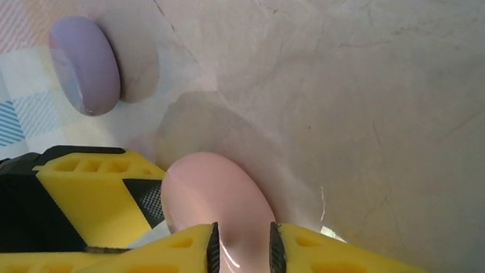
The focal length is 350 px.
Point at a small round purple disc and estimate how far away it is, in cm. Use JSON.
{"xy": [83, 57], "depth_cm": 15.0}
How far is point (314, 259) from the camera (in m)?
0.070
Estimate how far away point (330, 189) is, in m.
0.087
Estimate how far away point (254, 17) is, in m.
0.087
